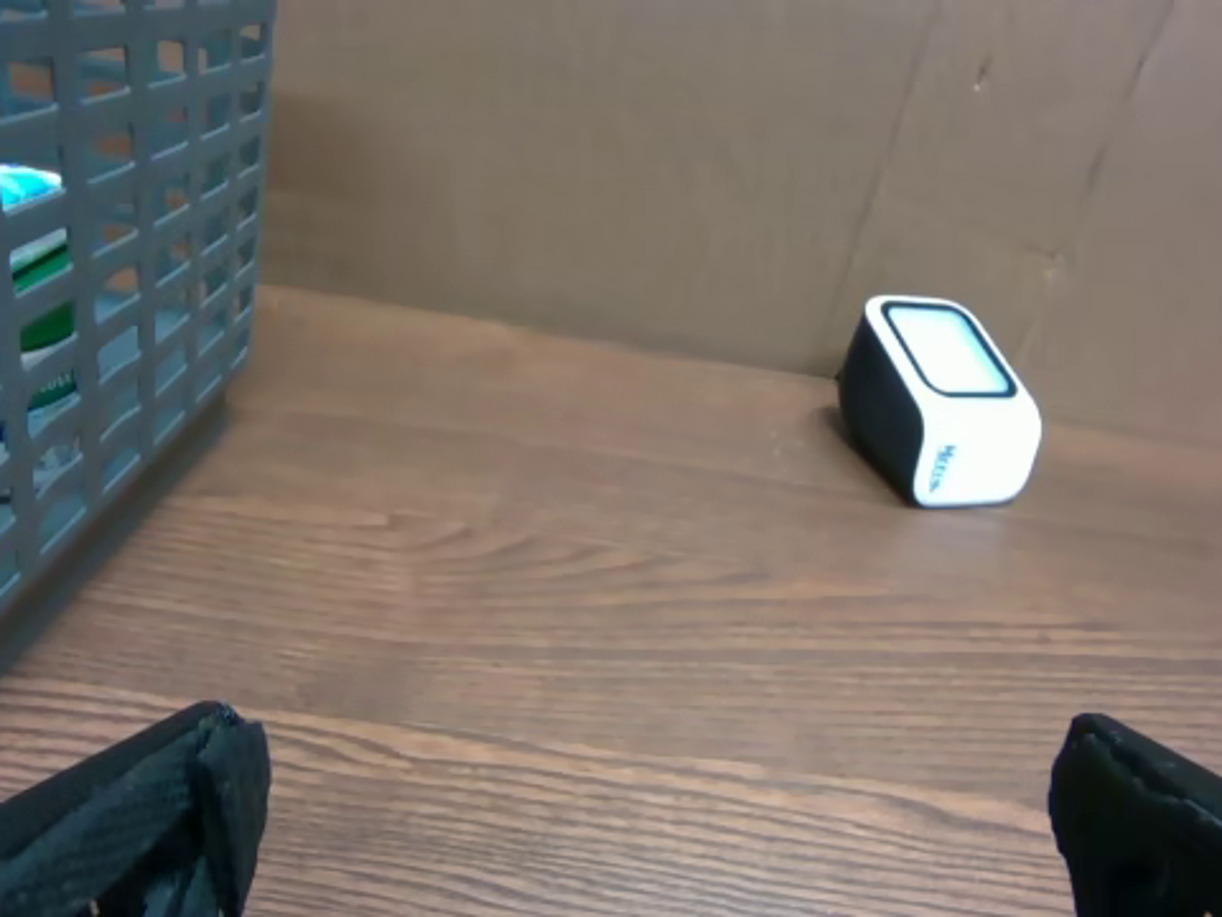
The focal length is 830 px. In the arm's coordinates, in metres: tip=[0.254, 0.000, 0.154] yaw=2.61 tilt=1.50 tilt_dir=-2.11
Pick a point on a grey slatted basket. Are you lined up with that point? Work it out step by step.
Grey slatted basket: pixel (131, 103)
Where the gripper would land if lowered vertically: below the image
Gap right in the image: about -0.169 m
Gap up in the image: about 0.214 m
Image right, in the arm's axes = (cos(yaw), sin(yaw)) = (cos(2.61), sin(2.61)) = (-0.862, 0.507)
Image up, in the arm's axes = (-sin(yaw), cos(yaw)) = (-0.507, -0.862)
Move = gap right * image right + gap up * image up = -0.169 * (-0.862, 0.507) + 0.214 * (-0.507, -0.862) = (0.037, -0.270) m
New position = tip + move = (0.254, 0.000) + (0.037, -0.270) = (0.291, -0.270) m
Length of the move = sqrt(0.037^2 + (-0.270)^2) = 0.273 m
Lined up (within 0.02 m)? 0.273 >= 0.02, so no
